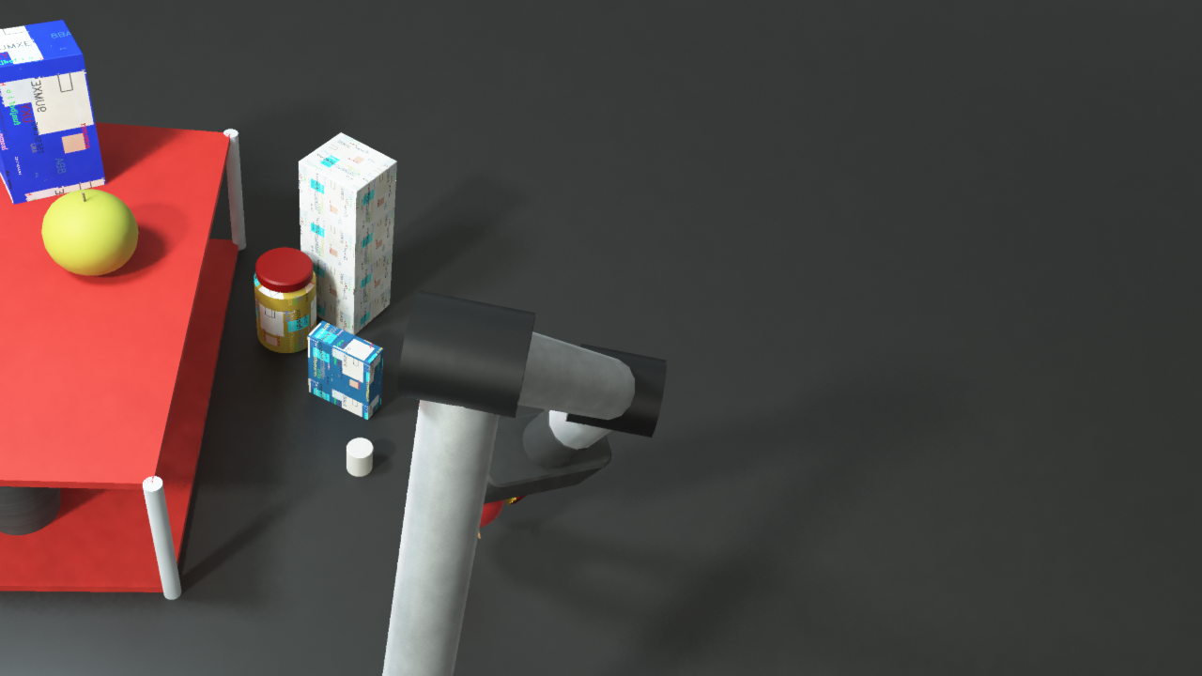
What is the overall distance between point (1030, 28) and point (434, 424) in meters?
1.916

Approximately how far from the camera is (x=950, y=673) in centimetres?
113.5

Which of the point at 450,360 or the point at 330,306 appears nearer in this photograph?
the point at 450,360

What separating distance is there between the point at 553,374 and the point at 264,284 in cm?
64.4

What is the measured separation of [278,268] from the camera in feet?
3.982

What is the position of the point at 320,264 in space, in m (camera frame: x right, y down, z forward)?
(-0.315, -0.083, 1.265)

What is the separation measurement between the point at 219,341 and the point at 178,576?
31.6cm

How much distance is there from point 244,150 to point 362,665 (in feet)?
2.548

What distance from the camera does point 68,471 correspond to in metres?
0.928

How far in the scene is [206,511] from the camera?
1119 mm

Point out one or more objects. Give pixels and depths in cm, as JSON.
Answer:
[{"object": "box", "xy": [348, 229], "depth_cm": 120.4}, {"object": "cylinder", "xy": [359, 456], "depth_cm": 115.7}]

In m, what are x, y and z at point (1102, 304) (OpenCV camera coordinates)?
(0.713, -0.047, 1.600)

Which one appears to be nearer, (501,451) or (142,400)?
(501,451)

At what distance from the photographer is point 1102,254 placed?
1.685 m

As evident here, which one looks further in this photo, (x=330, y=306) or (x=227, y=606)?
(x=330, y=306)

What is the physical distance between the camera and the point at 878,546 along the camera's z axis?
1231 millimetres

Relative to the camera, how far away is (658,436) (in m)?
1.288

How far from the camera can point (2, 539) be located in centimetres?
105.2
